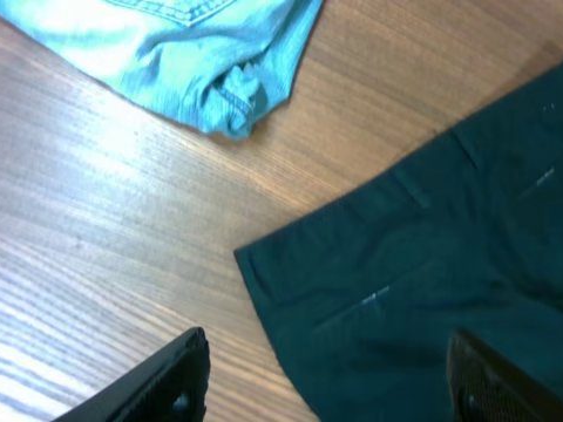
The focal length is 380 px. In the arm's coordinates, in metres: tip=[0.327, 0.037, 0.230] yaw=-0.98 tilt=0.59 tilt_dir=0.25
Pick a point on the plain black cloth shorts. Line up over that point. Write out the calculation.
Plain black cloth shorts: pixel (522, 238)
Where the gripper would land: (268, 276)
Error right in the picture ~ 0.256 m
Error up in the picture ~ 0.037 m
Picture right, in the arm's axes = (cos(yaw), sin(yaw)) = (cos(-0.98), sin(-0.98)) = (0.557, -0.830)
Picture up, in the arm's axes = (-sin(yaw), cos(yaw)) = (0.830, 0.557)
Move = error right * picture right + error up * picture up = 0.256 * (0.557, -0.830) + 0.037 * (0.830, 0.557) = (0.173, -0.192) m
Goal = tip + move = (0.327, 0.037) + (0.173, -0.192) = (0.500, -0.155) m
Length of the move = sqrt(0.173**2 + (-0.192)**2) = 0.258 m
Already lined up (within 0.02 m)? 0.258 >= 0.02, so no
